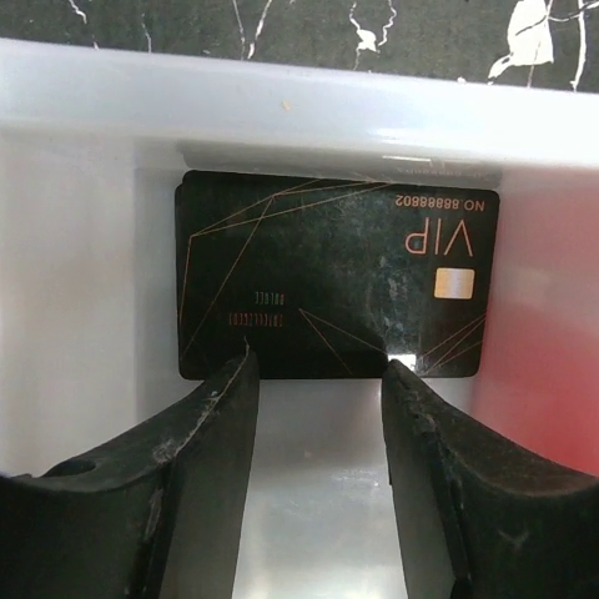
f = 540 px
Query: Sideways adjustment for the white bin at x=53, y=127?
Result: Left: 4.2 cm.
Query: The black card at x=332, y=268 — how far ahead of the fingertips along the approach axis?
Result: About 1.8 cm.
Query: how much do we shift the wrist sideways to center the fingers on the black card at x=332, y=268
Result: Right: 0.4 cm.
